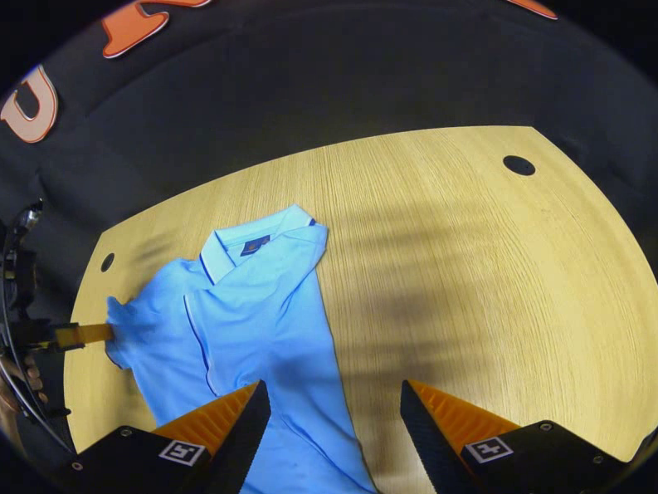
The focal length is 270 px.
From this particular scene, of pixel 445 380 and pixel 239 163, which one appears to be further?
pixel 239 163

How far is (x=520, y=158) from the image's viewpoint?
332 millimetres

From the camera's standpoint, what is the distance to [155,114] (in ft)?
1.106

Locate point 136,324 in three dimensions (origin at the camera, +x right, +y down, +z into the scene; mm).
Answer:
(-299, 125, 315)

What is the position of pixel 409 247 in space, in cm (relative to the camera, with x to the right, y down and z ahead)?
(8.9, -0.1, 28.6)

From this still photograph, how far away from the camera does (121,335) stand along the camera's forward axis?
0.293 metres

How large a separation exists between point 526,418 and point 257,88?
0.575 meters

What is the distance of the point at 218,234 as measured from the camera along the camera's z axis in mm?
382

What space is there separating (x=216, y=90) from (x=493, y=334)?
0.521 meters

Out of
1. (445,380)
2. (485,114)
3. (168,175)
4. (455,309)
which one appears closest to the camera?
(445,380)

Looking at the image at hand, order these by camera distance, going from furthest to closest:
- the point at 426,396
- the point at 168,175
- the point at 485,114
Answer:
the point at 168,175
the point at 485,114
the point at 426,396

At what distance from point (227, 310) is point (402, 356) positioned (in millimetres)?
203

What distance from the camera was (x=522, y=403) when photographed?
0.474 feet

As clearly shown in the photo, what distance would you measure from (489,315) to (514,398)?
0.095 m

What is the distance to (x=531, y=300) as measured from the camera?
202 millimetres

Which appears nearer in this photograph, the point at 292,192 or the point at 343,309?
the point at 343,309

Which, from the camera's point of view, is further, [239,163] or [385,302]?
[239,163]

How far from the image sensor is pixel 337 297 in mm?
271

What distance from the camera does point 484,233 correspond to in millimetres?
268

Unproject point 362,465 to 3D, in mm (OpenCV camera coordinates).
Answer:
(28, 204, 148)

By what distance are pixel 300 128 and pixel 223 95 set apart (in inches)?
6.08

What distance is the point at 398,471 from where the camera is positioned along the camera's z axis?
0.457 feet

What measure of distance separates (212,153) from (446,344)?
20.08 inches
